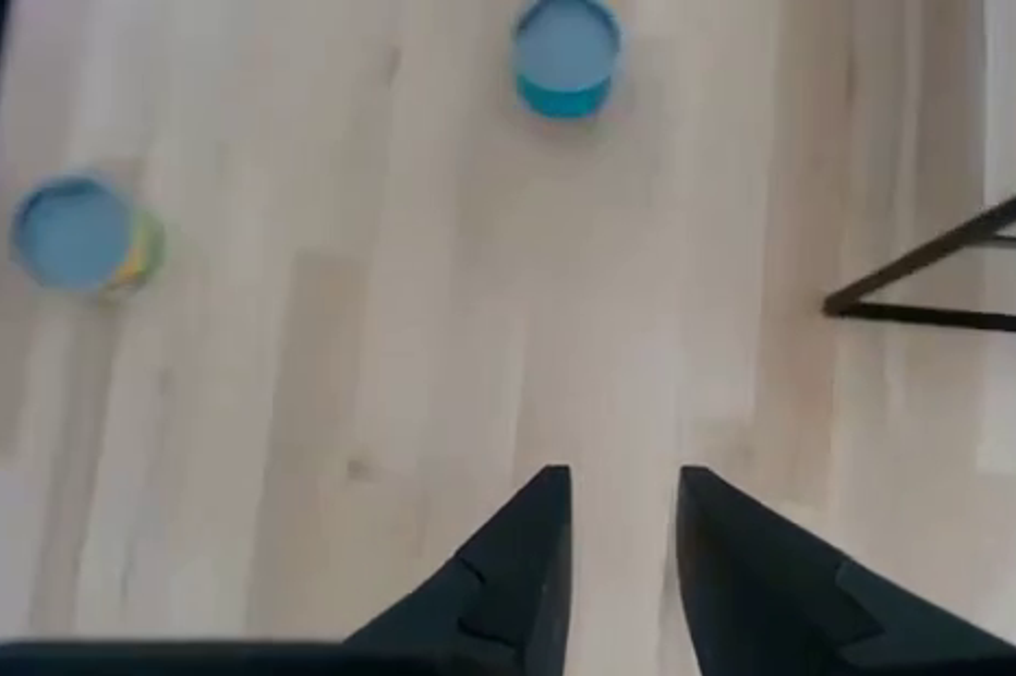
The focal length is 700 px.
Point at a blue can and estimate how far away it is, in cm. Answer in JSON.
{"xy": [567, 33], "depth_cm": 40.4}
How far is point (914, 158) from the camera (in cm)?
44.7
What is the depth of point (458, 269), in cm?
42.3
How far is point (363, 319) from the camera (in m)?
0.416
